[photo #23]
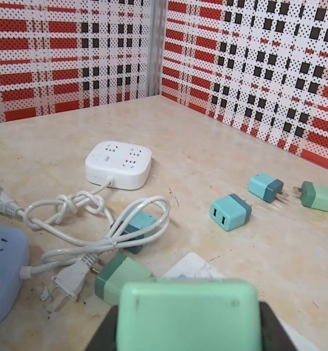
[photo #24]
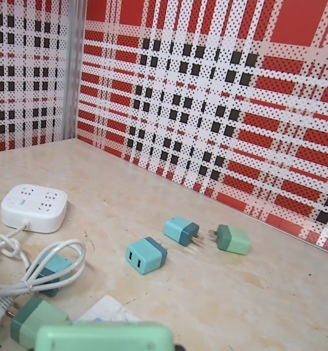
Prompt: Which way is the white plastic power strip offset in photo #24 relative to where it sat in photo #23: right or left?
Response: Left.

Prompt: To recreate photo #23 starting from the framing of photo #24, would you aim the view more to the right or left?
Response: Left.

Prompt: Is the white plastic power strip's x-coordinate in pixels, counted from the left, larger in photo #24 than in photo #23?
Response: No.

